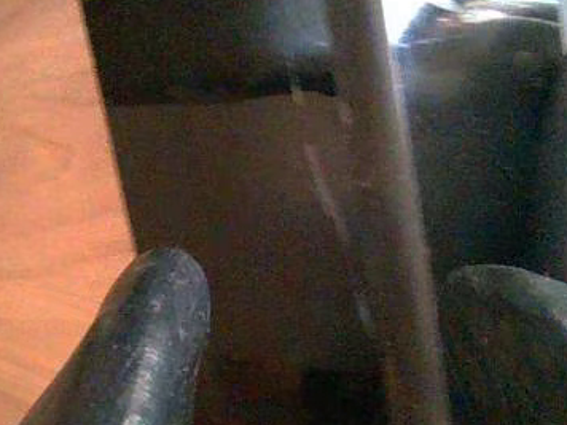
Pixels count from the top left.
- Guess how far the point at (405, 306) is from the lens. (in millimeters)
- It's about 135 millimeters away.
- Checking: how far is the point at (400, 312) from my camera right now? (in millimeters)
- 136 millimeters.
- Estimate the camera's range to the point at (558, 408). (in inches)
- Maybe 2.8 inches.
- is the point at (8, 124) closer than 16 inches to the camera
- Yes
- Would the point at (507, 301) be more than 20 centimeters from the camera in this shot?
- No
